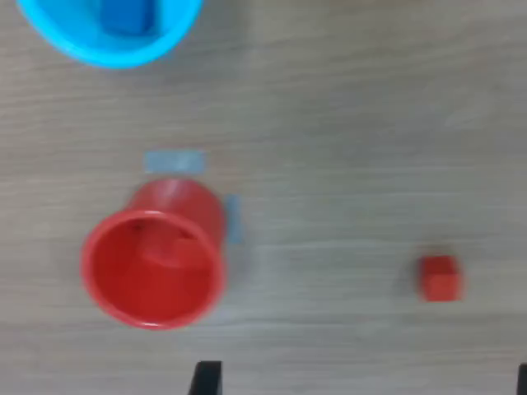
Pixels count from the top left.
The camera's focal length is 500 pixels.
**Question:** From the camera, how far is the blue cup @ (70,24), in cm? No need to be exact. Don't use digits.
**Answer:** Twenty-eight centimetres

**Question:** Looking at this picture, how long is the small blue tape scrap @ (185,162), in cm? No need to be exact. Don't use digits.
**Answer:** Five centimetres

